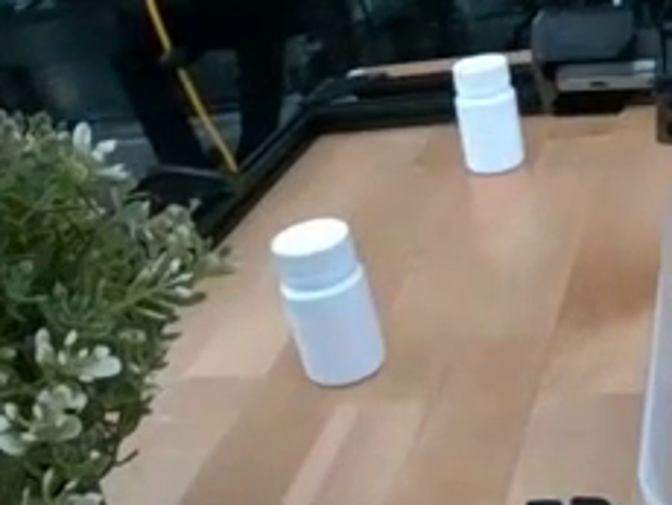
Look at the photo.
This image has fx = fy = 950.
### How long is the bottle at (x=314, y=252) in reality in millimeters? Tell me briefly.
Best guess, 77 millimeters.

### what is distance of the bottle at (x=314, y=252) to the camera
(in millimeters) Tell me briefly.
Looks like 427 millimeters.

### Would you mind estimating how wide the bottle at (x=314, y=252) is in millimeters? Answer in a sentence.
I'd estimate 39 millimeters.

